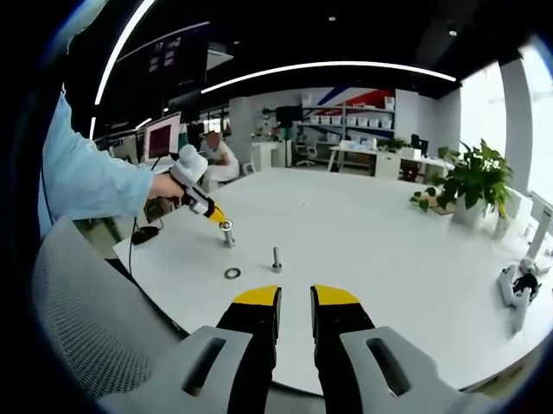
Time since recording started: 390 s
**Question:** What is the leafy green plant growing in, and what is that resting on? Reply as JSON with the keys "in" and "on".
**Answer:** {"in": "white pot", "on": "white table"}

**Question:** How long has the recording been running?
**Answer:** 390 s

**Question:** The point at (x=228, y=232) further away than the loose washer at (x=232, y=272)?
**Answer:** Yes.

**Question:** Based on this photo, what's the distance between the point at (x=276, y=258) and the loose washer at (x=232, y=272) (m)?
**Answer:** Best guess: 0.11 m.

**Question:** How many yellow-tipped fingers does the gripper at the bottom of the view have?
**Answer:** Two fingers

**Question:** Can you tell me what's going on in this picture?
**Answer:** A person in a light blue sleeve holds a yellow-tipped device over a white table with small metal parts on it, in a bright office-like room seen from a gripper's camera.

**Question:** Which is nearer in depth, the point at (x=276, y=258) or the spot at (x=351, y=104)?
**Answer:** It looks like the point at (x=276, y=258) is nearer.

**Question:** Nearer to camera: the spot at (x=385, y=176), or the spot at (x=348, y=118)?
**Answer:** Looks like the spot at (x=385, y=176).

